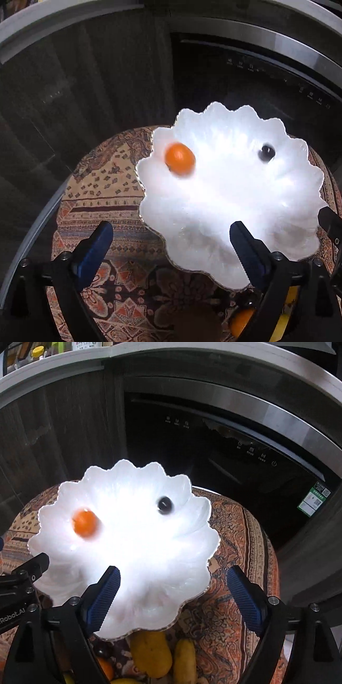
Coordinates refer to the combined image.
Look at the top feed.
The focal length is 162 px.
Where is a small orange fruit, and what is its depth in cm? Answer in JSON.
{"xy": [180, 158], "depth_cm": 22.4}
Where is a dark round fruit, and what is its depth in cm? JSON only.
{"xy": [266, 152], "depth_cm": 24.7}
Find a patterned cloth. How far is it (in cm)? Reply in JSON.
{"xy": [110, 184], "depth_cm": 26.6}
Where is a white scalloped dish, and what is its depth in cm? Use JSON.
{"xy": [292, 237], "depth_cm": 17.4}
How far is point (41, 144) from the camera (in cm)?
23.8
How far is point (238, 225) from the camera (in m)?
0.10
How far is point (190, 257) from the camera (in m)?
0.16
